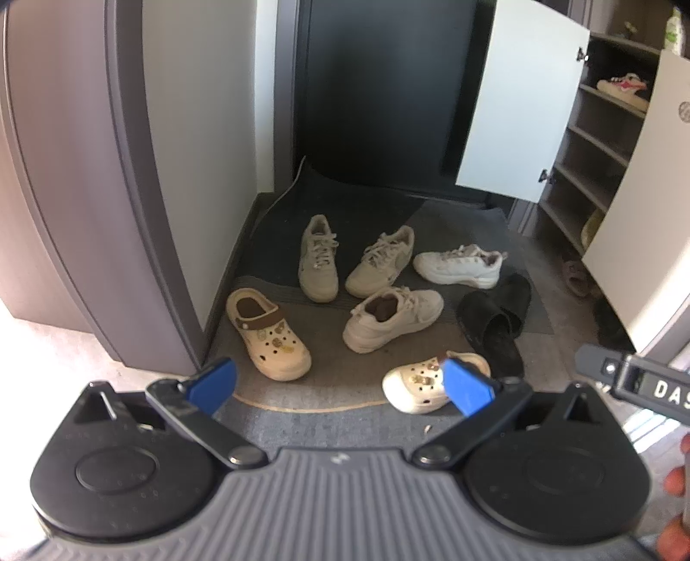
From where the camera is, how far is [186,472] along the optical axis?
51 mm

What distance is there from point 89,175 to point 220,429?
0.43 m

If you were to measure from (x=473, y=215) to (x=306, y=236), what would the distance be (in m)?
0.79

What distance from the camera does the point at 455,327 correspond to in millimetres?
826

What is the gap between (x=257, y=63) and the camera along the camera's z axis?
79.9cm

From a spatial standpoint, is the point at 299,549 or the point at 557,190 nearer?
the point at 299,549

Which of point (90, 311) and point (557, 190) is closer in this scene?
point (90, 311)

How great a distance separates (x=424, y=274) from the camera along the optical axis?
3.068 feet

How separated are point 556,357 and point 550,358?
0.03m

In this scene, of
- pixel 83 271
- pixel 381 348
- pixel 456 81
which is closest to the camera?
pixel 83 271

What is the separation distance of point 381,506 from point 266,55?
1.08m

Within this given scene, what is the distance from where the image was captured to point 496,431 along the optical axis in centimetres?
7.0

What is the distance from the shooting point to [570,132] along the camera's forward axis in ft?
2.89

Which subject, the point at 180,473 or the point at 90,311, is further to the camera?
the point at 90,311

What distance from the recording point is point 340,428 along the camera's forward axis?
0.60m

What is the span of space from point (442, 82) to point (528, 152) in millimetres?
420

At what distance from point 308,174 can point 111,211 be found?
0.96 metres

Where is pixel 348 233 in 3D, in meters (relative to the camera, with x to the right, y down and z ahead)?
(0.018, -0.185, 1.085)

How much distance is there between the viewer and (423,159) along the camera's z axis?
1.24 meters

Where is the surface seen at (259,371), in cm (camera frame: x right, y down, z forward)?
(-18.3, 18.3, 67.1)

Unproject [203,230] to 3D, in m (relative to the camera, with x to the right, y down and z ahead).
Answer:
(-0.298, -0.122, 0.631)

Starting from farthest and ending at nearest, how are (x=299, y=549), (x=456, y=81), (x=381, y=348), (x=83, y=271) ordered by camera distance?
(x=456, y=81), (x=381, y=348), (x=83, y=271), (x=299, y=549)

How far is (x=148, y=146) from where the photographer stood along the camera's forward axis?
0.35m
